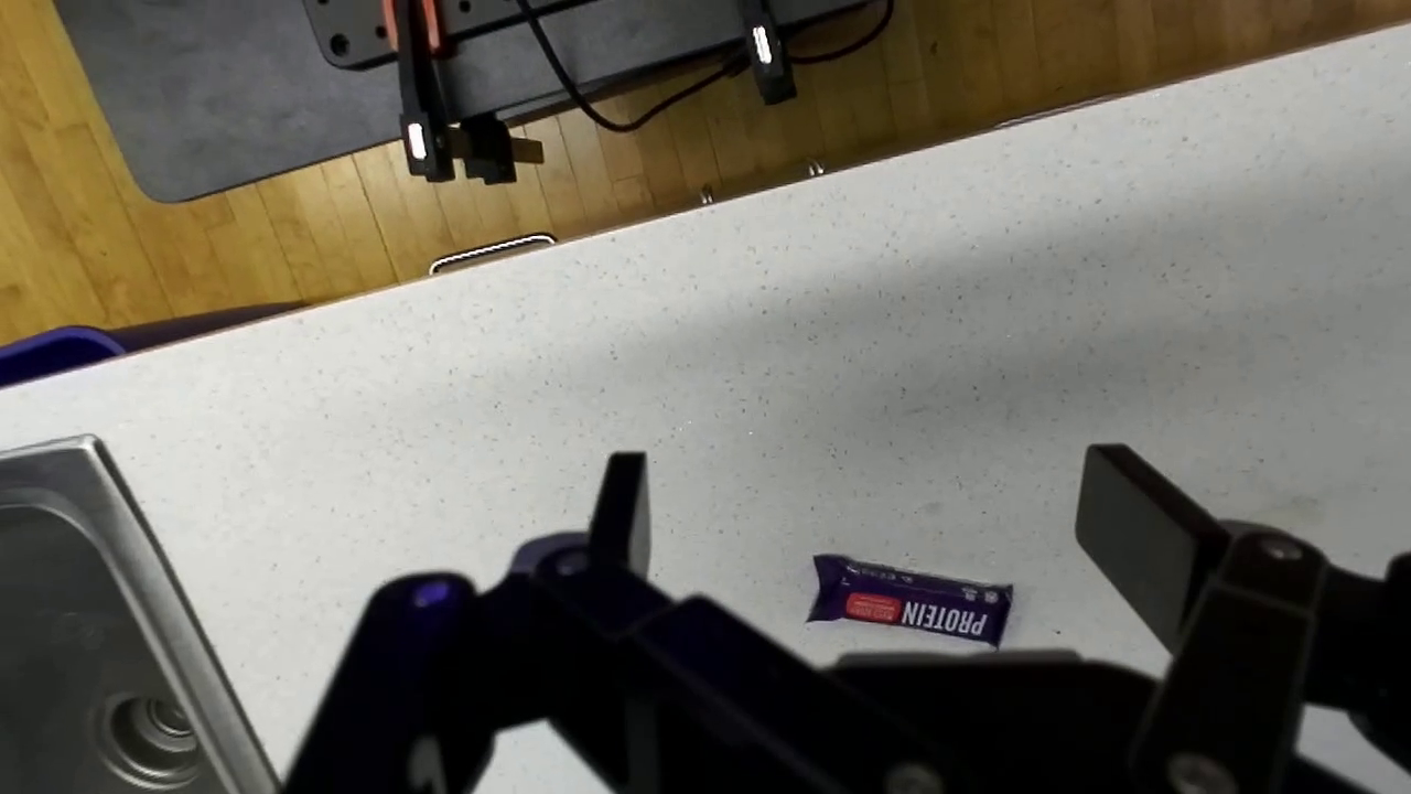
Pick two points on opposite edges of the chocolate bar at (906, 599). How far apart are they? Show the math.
Actual size ≈ 13.2 cm
Edge pixels: (820, 587), (1007, 613)
Size in pixels = sqrt((1007 - 820)^2 + (613 - 587)^2) = 189 px
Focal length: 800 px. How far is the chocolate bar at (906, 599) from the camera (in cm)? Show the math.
Depth = focal length * actual size / size in pixels = 800 * 13.2 / 189 = 55.9 cm
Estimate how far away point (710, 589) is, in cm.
56.9
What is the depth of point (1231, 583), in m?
0.10
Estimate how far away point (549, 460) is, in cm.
54.4
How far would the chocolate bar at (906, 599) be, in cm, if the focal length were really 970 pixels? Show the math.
Depth = focal length * actual size / size in pixels = 970 * 13.2 / 189 = 67.7 cm
